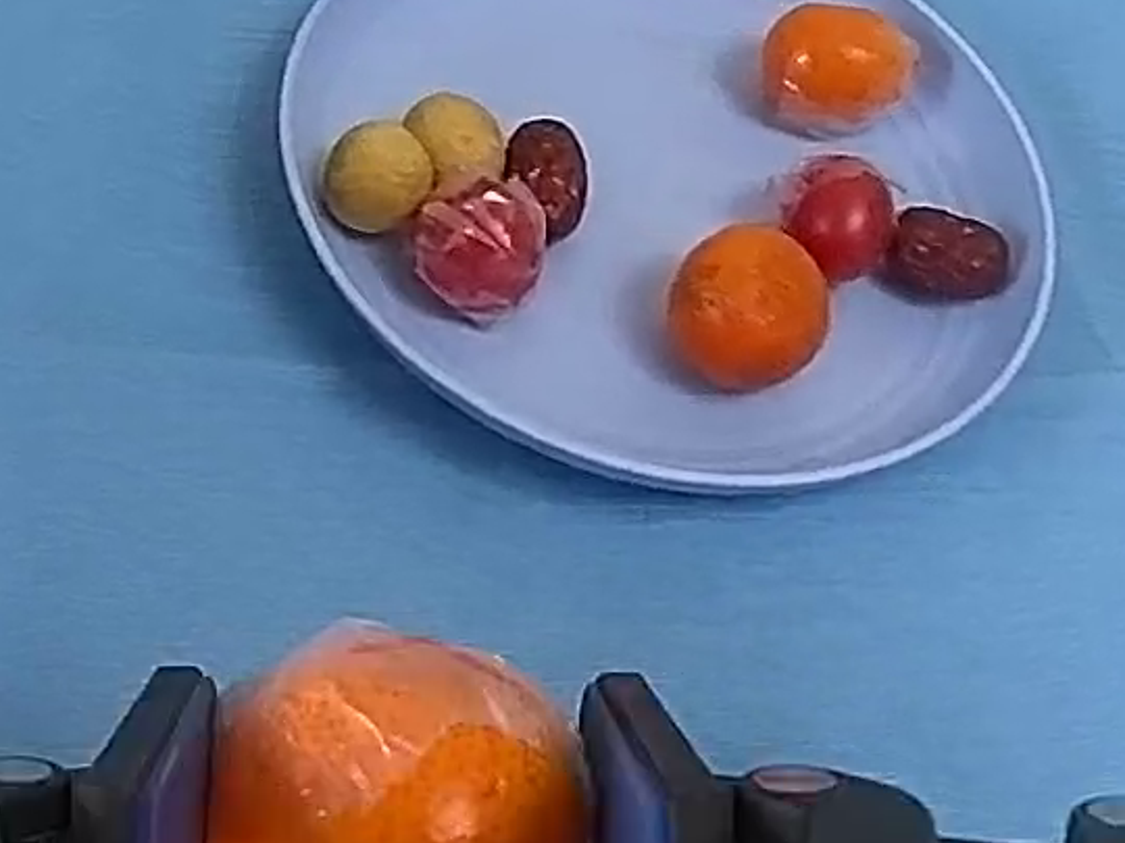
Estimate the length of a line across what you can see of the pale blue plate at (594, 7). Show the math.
Physical span ≈ 20.0 cm
Edge pixels: (288, 63), (1044, 315)
Apparent span = √((1044 - 288)² + (315 - 63)²) = 797 px
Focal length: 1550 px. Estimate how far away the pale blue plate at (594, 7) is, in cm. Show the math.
Distance from the camera = focal length · physical span / apparent span = 1550 · 20.0 / 797 = 38.9 cm
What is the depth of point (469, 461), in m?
0.344
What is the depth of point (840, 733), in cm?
31.5
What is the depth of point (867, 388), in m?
0.363
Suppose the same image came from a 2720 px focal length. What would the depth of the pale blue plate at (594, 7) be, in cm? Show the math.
Distance from the camera = focal length · physical span / apparent span = 2720 · 20.0 / 797 = 68.3 cm
